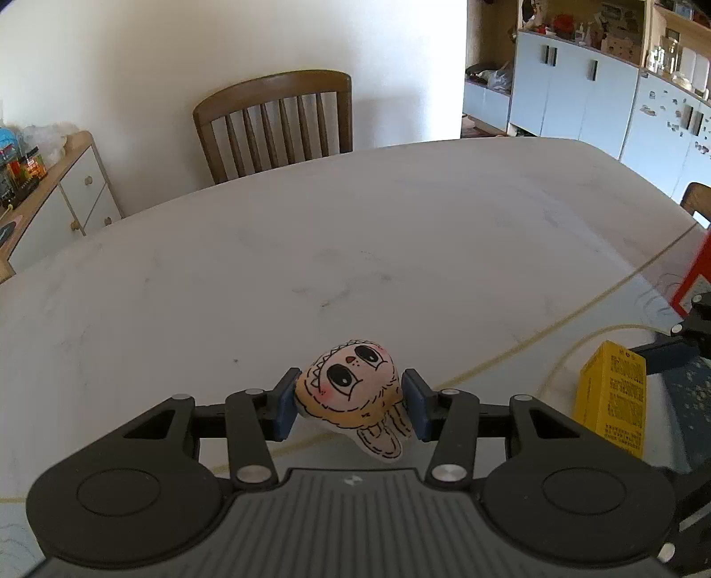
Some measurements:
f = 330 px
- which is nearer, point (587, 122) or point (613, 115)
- Point (613, 115).
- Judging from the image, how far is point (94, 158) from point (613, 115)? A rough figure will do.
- 97 inches.
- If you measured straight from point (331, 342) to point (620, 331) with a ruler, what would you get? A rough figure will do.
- 8 inches.
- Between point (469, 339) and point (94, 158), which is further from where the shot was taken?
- Point (94, 158).
